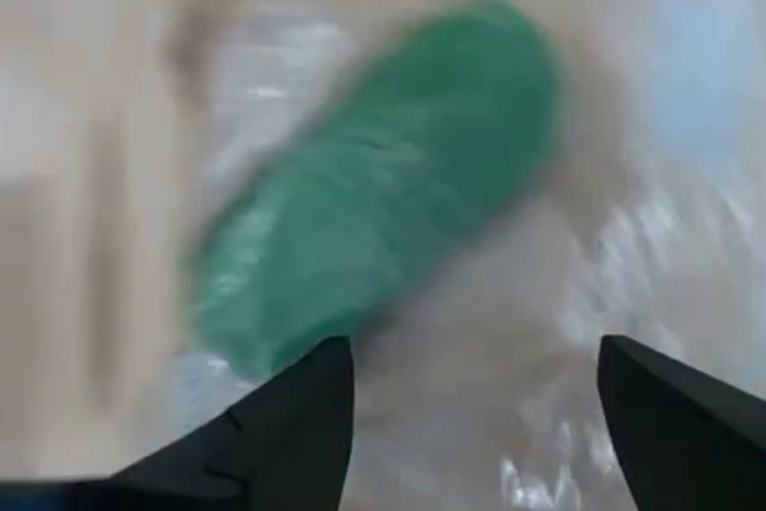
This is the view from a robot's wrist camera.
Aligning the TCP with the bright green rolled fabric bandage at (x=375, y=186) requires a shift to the left.
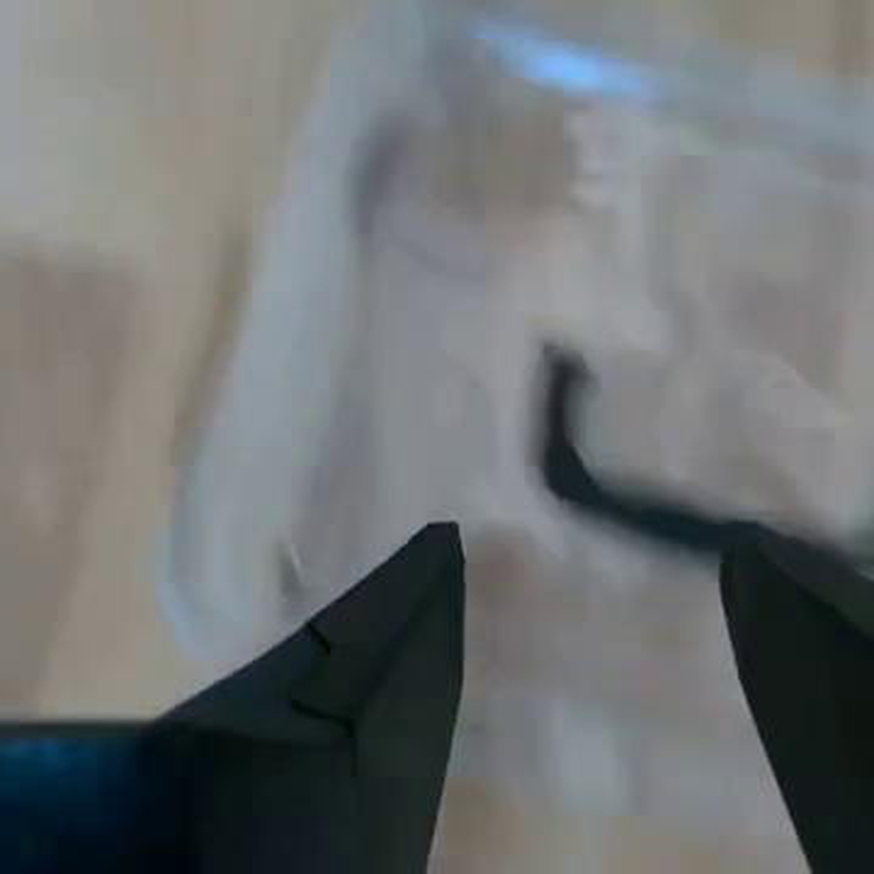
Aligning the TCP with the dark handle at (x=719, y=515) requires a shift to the right.
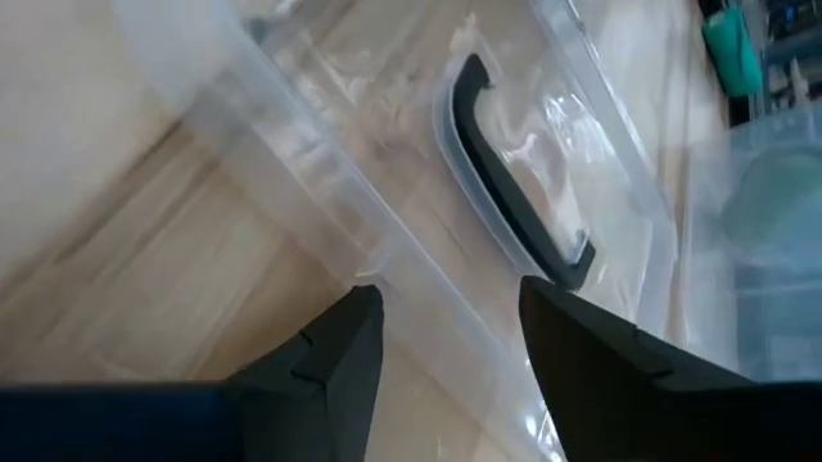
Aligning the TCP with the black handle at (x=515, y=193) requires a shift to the right.
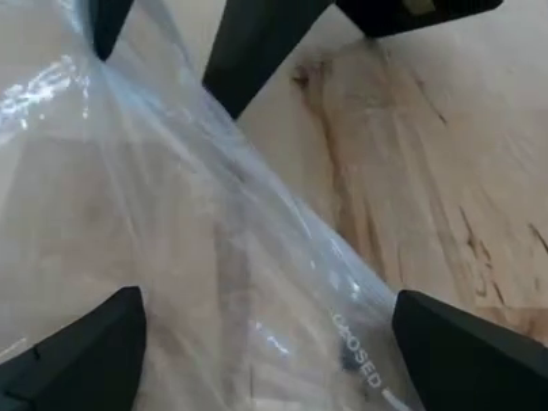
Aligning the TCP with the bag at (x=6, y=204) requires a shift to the left.
